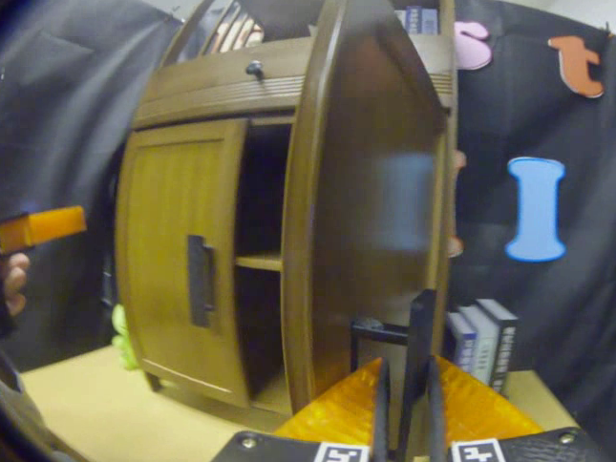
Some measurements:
- Estimate the distance from the camera to the point at column 377, row 447. Reply in plain English.
- The point at column 377, row 447 lies at roughly 0.066 m from the camera.
- For the point at column 519, row 28 and the point at column 173, row 287, which is farther from the camera? Reply in plain English.
- Of the two, the point at column 519, row 28 and the point at column 173, row 287, the farther is the point at column 519, row 28.
- Depth-wise, which is further back, the point at column 520, row 46 or the point at column 216, row 85? Reply in plain English.
- In terms of distance to the camera, between the point at column 520, row 46 and the point at column 216, row 85 the larger belongs to the point at column 520, row 46.
